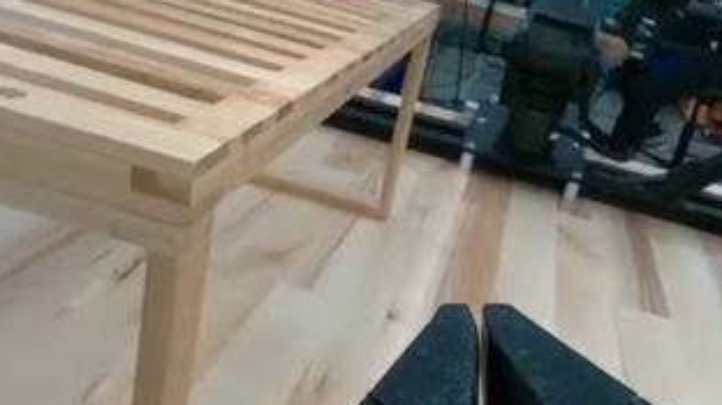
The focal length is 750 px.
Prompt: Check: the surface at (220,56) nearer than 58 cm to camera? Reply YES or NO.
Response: YES

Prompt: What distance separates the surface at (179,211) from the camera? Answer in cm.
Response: Somewhere near 19.7 cm.

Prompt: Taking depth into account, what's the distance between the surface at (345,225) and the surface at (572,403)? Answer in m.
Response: I'd say 0.501 m.

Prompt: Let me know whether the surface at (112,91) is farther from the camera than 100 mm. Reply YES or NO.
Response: YES

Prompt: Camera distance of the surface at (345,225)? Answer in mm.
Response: About 572 mm from the camera.

